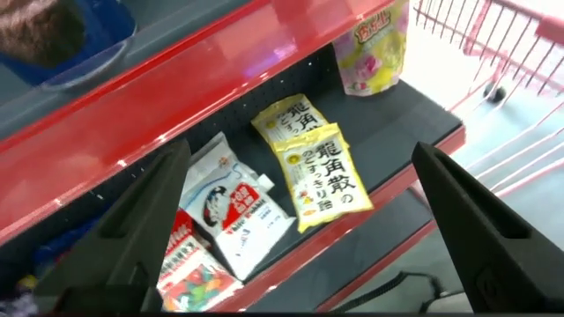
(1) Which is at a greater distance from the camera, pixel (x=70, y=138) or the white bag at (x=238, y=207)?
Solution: The white bag at (x=238, y=207).
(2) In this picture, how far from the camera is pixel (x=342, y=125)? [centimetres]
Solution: 60.8 cm.
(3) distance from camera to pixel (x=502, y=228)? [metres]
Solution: 0.086 m.
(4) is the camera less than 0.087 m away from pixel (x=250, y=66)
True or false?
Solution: False.
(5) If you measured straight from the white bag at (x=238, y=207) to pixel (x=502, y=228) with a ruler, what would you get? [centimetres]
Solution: 45.5 cm.
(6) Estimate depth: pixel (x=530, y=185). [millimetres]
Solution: 977 mm.
